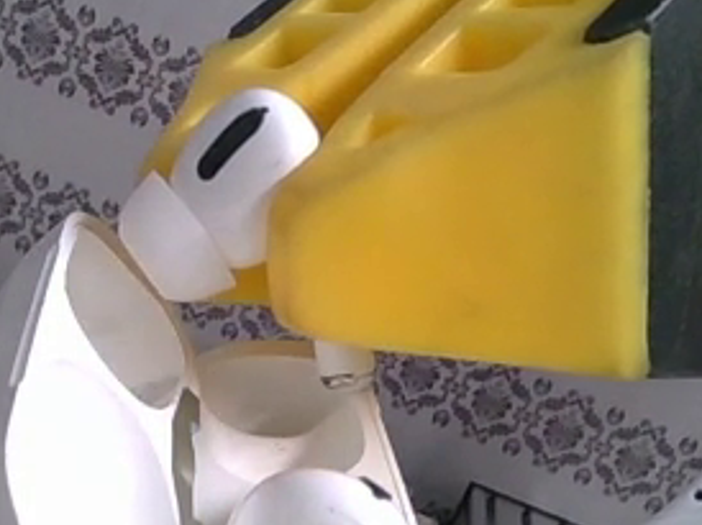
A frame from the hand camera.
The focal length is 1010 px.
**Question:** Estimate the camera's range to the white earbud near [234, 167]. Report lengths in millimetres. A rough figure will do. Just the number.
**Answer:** 99

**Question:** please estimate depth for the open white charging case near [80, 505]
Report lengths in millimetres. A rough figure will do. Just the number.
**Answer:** 69

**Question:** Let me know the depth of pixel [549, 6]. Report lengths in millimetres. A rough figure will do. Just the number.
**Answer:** 111

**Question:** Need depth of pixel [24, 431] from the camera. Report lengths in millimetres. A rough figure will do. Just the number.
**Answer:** 69

